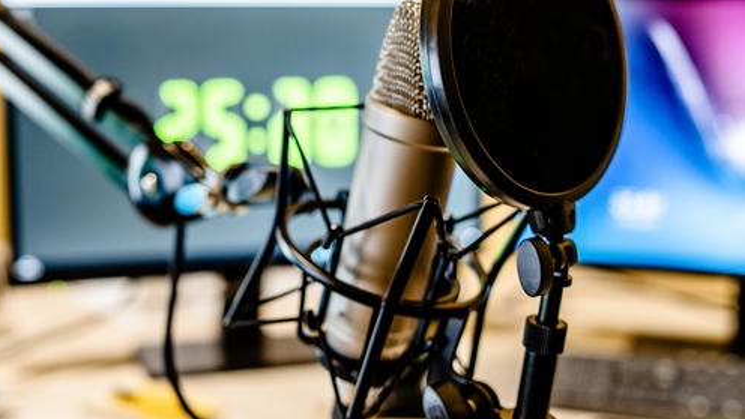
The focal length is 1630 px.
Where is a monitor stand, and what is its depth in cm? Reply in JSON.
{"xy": [230, 346], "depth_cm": 173.2}
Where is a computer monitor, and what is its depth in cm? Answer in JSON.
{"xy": [194, 96], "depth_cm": 167.4}
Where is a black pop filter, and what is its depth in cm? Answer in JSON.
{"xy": [523, 57], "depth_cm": 81.6}
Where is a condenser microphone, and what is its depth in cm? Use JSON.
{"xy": [389, 188], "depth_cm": 88.2}
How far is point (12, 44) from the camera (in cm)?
115.7
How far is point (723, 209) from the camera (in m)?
1.618
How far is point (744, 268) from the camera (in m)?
1.616
